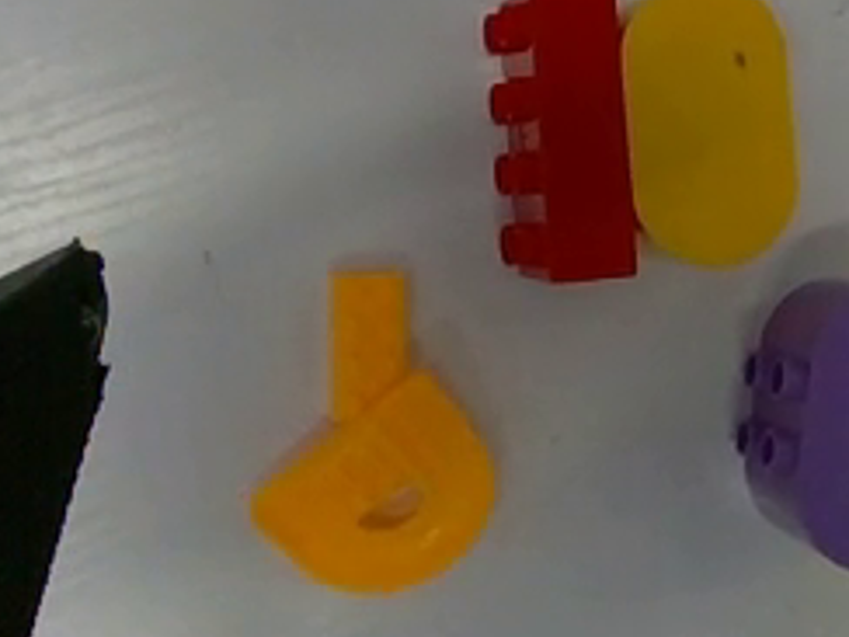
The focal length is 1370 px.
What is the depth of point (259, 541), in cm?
29.8
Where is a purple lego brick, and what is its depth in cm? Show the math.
Position in the image: (808, 440)
Edge pixels: (800, 532), (827, 283)
Size in the image = sqrt((827 - 800)^2 + (532 - 283)^2) = 250 px
Actual size ≈ 5.6 cm
Distance from the camera = focal length * actual size / size in the image = 1370 * 5.6 / 250 = 30.7 cm
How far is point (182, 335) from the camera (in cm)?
29.7
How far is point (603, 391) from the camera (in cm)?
31.8
